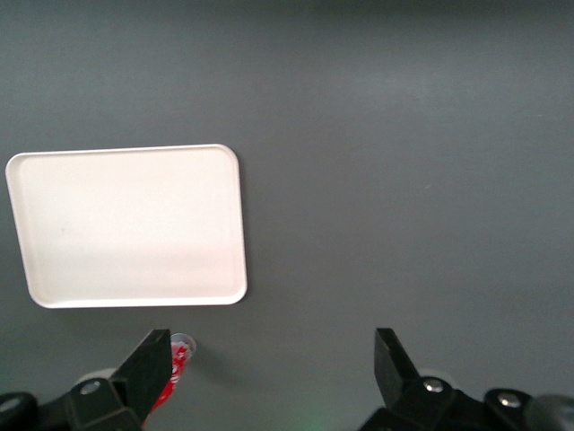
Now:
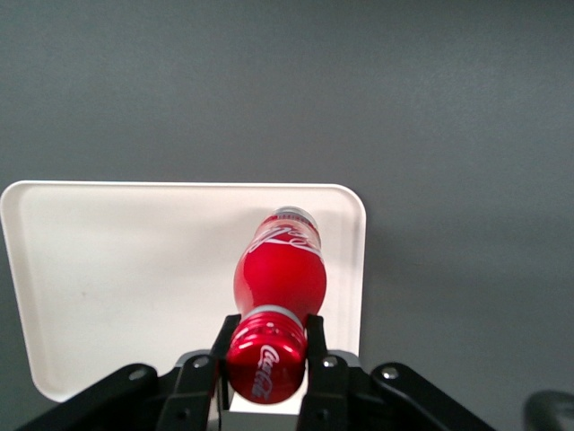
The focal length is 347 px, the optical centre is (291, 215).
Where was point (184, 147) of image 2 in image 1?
[124, 128]
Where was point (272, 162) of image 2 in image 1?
[179, 134]
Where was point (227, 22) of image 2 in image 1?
[145, 50]
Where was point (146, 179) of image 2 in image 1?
[101, 149]
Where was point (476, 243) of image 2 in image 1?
[313, 180]
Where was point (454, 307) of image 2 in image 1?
[305, 224]
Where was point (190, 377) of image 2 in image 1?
on the gripper
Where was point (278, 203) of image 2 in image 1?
[185, 160]
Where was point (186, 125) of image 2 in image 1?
[124, 113]
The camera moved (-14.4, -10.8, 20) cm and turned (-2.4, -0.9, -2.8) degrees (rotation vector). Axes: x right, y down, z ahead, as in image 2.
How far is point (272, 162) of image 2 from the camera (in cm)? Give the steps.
Match in image 1: (179, 134)
Lens distortion: small
Corrected for the turn = (179, 134) rotated by (2.4, 0.9, 2.8) degrees = (188, 114)
Disparity in x = 188 - 272 = -84 px
Pixels from centre = 188 - 291 = -103 px
Depth = (focal length · move right - pixels from centre · move ahead) / disparity = (347 · (-14.4) - (-103) · 20) / (-84) = (-4996.8 - (-2060)) / (-84) = -2936.8 / (-84) = 35.0 cm
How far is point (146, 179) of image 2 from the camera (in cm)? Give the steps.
Match in image 1: (101, 149)
Lens distortion: small
Corrected for the turn = (101, 149) rotated by (2.4, 0.9, 2.8) degrees = (110, 125)
Disparity in y = 125 - 179 = -54 px
Pixels from centre = 125 - 215 = -90 px
Depth = (focal length · move down - pixels from centre · move ahead) / disparity = (347 · (-10.8) - (-90) · 20) / (-54) = (-3747.6 - (-1800)) / (-54) = -1947.6 / (-54) = 36.1 cm
